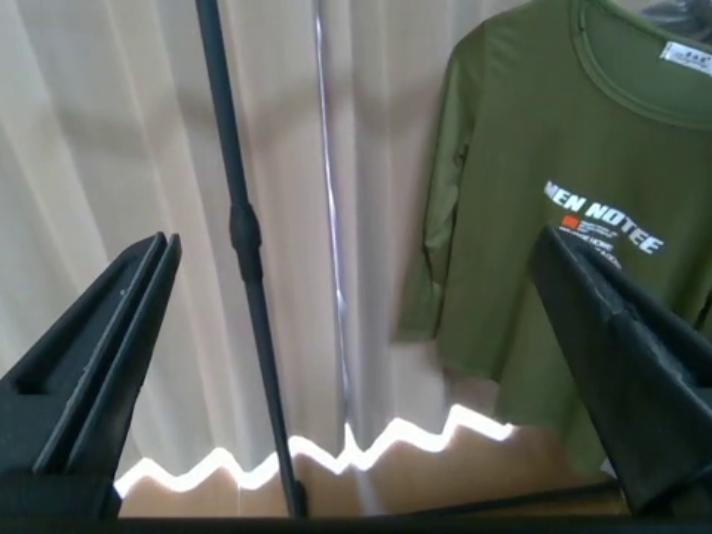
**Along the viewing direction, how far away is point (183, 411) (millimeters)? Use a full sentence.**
From the lens, point (183, 411) is about 999 mm away.

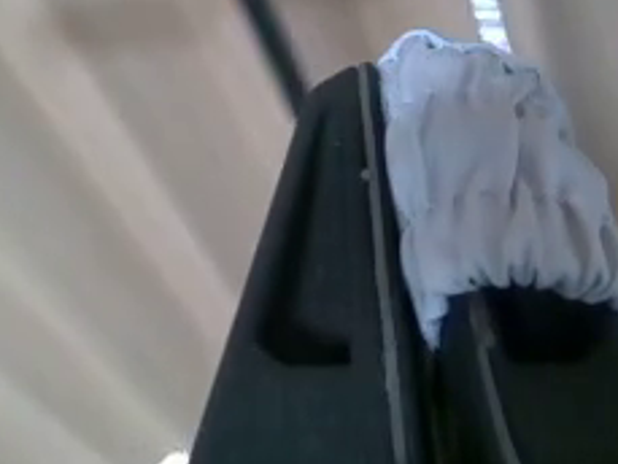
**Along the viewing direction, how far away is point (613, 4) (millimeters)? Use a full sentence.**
From the lens, point (613, 4) is about 737 mm away.

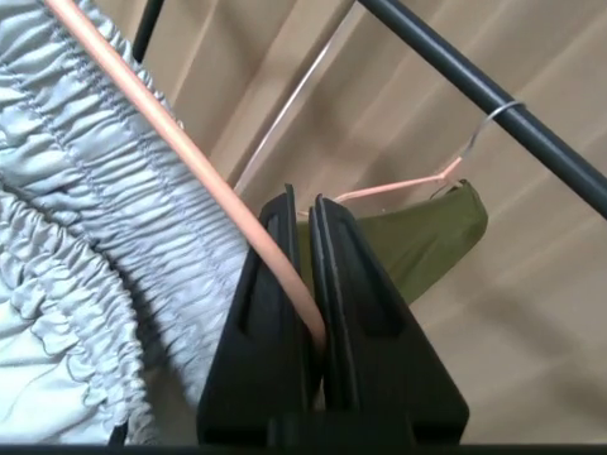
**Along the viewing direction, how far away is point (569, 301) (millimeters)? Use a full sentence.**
From the lens, point (569, 301) is about 639 mm away.

